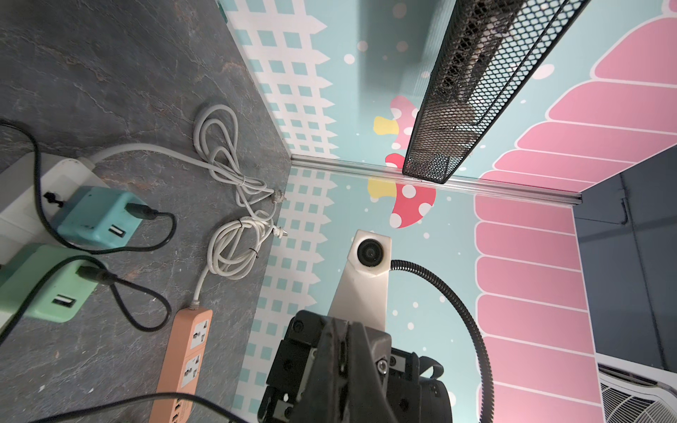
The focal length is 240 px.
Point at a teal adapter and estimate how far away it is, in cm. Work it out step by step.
Position in the image: (99, 215)
Opposite edges: (93, 246), (103, 187)
Size in pixels = sqrt((103 - 93)^2 + (246 - 187)^2) = 60 px
Actual size ≈ 4.4 cm
Distance = focal length * actual size / size in pixels = 240 * 4.4 / 60 = 17.6 cm
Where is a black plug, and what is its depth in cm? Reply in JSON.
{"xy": [136, 210], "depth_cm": 18.7}
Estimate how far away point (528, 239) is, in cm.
73.7
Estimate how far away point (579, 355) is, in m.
0.63
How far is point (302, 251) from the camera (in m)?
0.77
